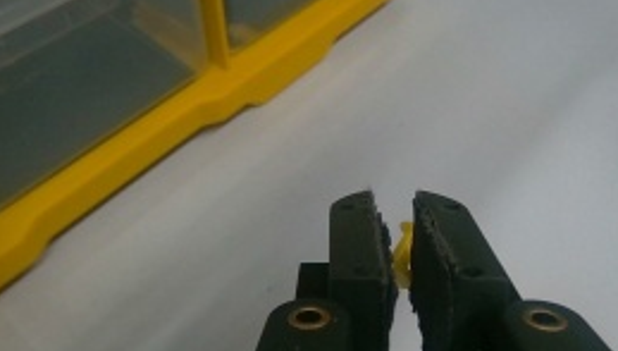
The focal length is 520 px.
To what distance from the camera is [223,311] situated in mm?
189

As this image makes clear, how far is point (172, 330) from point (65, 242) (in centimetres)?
5.8

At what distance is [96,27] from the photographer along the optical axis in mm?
177

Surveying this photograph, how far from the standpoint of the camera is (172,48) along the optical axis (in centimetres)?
20.9

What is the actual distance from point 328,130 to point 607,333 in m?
0.15

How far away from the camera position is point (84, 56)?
18.0 centimetres

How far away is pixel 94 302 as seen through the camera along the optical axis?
0.19 meters

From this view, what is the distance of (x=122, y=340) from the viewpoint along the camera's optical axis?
182mm

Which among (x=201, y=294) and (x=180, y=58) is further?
(x=180, y=58)

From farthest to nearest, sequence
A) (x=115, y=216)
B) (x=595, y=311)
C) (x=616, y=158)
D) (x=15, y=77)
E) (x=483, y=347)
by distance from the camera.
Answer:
(x=616, y=158), (x=115, y=216), (x=595, y=311), (x=15, y=77), (x=483, y=347)

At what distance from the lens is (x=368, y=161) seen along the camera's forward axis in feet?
0.77

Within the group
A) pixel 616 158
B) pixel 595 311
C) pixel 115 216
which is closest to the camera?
pixel 595 311

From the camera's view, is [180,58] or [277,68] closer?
[180,58]

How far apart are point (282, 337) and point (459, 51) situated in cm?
25.5

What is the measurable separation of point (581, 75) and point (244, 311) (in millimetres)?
222

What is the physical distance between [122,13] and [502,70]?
19.4cm

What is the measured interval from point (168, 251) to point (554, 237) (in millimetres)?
160

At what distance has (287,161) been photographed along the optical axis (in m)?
0.23

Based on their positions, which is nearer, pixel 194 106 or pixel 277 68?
pixel 194 106

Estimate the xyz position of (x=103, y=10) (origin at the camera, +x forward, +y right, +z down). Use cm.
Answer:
(17.6, -6.7, -5.4)

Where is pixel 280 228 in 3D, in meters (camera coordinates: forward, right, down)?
(0.212, -0.011, 0.022)

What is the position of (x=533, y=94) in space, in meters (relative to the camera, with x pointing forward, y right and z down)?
(0.267, 0.119, -0.043)

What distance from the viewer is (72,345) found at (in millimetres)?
181
